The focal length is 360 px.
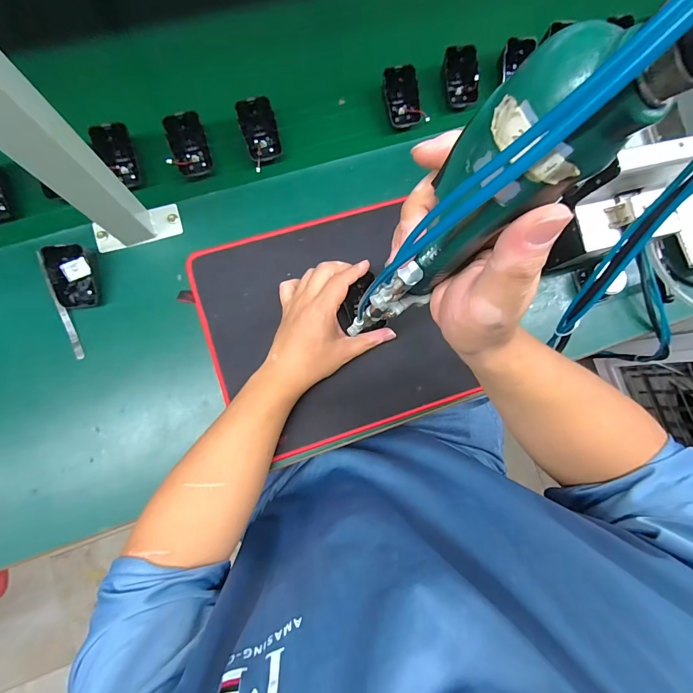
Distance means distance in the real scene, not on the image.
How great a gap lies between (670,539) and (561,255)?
309mm

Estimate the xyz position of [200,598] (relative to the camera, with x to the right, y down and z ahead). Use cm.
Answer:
(-12.5, 21.6, 31.1)

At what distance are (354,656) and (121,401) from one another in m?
0.354

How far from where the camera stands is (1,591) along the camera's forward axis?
913 millimetres

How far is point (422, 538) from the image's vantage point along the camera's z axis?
0.901 ft

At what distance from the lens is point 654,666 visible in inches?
7.09

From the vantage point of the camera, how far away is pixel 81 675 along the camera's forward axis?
263 mm

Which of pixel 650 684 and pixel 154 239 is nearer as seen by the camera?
pixel 650 684

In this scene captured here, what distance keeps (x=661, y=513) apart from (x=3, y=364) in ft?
2.090

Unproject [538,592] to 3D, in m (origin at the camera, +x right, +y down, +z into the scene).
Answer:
(0.118, 0.151, 0.223)

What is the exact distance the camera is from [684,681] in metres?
0.173

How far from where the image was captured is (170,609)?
0.944 feet

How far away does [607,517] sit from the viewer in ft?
0.937

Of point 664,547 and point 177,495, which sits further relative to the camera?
point 177,495

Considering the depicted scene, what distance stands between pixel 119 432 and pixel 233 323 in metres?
0.175

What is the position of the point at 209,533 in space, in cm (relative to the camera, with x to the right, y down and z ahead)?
(-12.8, 17.5, 34.0)

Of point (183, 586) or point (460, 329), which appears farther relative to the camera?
point (183, 586)

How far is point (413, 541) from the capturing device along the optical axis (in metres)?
0.271

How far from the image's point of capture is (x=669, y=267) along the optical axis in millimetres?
483

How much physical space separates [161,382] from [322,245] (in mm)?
250

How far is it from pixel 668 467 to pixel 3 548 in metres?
0.628

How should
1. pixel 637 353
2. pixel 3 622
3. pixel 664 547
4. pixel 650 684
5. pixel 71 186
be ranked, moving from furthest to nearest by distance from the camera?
pixel 3 622, pixel 637 353, pixel 71 186, pixel 664 547, pixel 650 684

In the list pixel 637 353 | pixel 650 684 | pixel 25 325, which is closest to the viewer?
pixel 650 684
